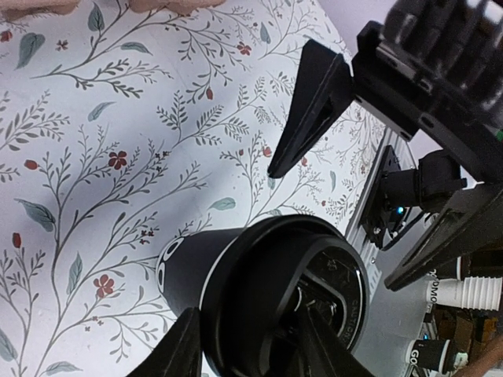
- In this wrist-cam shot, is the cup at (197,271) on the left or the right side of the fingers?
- Looks like left.
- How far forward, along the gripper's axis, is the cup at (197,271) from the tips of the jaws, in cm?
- I'd say 2.8 cm.
